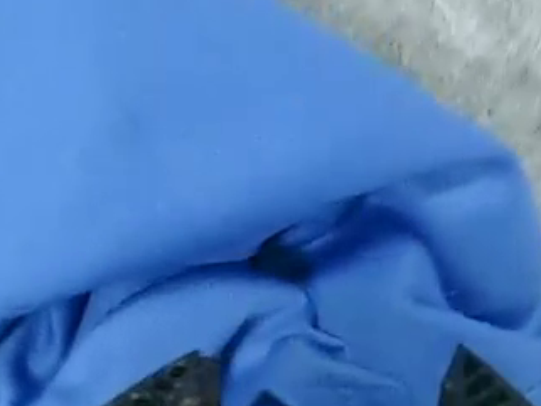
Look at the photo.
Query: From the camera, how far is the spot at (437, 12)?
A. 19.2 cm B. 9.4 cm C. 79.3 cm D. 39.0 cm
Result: A. 19.2 cm
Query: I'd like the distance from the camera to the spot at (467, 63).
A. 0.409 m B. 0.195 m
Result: B. 0.195 m
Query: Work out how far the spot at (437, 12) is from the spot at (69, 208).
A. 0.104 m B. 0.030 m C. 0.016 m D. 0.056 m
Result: A. 0.104 m
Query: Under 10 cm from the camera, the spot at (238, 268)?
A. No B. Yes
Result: A. No
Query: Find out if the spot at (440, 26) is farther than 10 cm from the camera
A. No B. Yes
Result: B. Yes
